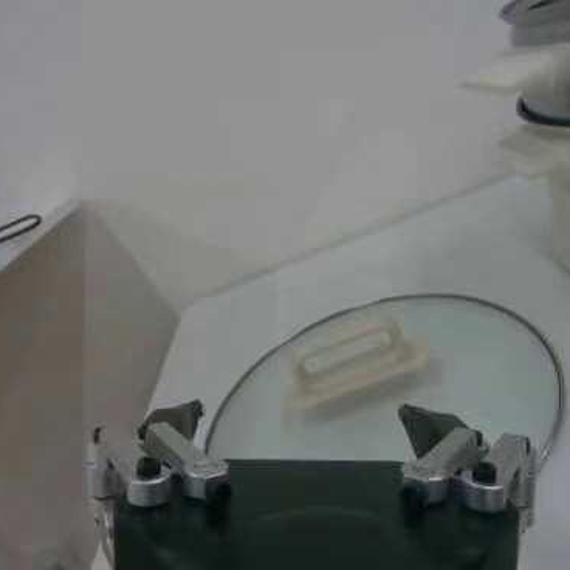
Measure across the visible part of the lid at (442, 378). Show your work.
Real size ≈ 27.5 cm
Opposite edges: (242, 378), (563, 378)
Size in pixels = 563 - 242 = 321 px
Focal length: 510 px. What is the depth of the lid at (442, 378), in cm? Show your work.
Depth = focal length × real size / size in pixels = 510 × 27.5 / 321 = 43.7 cm
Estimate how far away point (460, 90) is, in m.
0.610
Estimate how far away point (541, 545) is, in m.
0.263
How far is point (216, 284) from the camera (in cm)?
71.8
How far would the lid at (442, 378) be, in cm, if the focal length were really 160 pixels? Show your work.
Depth = focal length × real size / size in pixels = 160 × 27.5 / 321 = 13.7 cm
